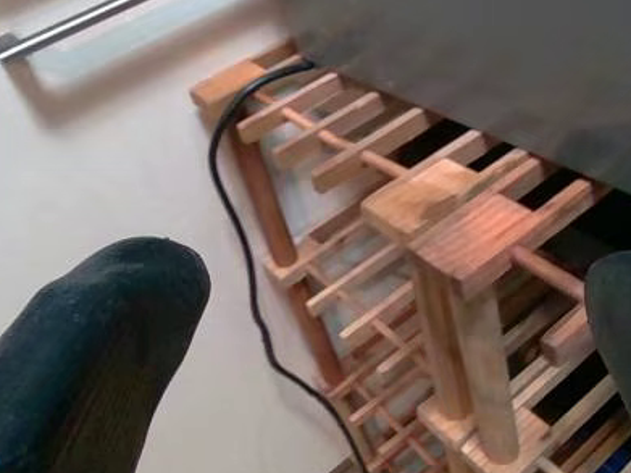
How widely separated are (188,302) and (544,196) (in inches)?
10.10

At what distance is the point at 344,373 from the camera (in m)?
0.667

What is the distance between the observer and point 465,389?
364 millimetres

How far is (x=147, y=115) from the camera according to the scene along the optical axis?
44.0 centimetres

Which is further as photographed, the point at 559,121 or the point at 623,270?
the point at 559,121

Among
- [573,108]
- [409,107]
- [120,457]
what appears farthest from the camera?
[409,107]

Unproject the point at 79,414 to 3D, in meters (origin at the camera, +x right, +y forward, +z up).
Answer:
(-0.023, 0.065, -0.017)

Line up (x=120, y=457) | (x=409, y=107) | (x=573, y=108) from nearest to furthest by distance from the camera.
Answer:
(x=120, y=457) → (x=573, y=108) → (x=409, y=107)

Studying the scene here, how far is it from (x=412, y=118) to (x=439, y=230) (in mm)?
113

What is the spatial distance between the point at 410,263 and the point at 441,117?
124 mm

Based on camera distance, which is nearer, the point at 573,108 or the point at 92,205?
the point at 573,108

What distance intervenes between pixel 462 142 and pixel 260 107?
0.163 meters

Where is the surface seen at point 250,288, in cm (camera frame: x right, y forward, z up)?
(-5.5, 56.4, -4.5)

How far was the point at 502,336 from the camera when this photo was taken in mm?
314

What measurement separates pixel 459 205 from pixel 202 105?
0.705 feet

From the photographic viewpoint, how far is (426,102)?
38.5 centimetres

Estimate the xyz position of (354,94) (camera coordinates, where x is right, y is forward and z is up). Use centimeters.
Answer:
(2.7, 45.5, 9.9)

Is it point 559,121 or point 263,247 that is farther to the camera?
point 263,247

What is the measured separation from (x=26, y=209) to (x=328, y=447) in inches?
18.01

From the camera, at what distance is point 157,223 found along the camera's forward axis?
0.485 meters

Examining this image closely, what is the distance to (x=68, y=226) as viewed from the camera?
1.468 feet

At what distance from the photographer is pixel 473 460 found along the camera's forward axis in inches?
15.14

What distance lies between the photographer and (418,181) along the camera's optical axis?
332mm
